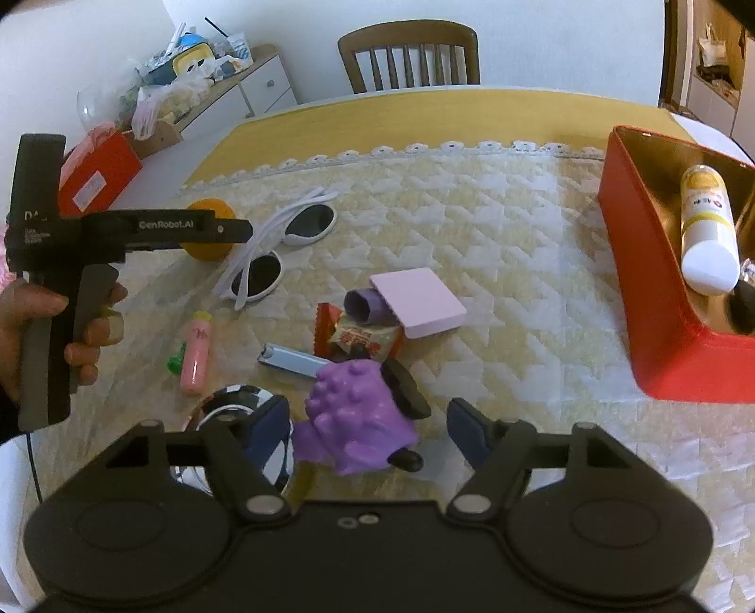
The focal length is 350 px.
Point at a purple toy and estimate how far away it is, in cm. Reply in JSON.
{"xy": [355, 431], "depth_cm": 13.4}
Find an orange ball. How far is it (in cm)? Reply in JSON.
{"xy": [208, 252], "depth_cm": 26.8}
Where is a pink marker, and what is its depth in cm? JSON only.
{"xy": [197, 339], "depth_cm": 22.1}
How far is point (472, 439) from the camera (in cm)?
11.0
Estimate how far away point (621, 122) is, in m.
0.284
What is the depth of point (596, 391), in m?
0.154
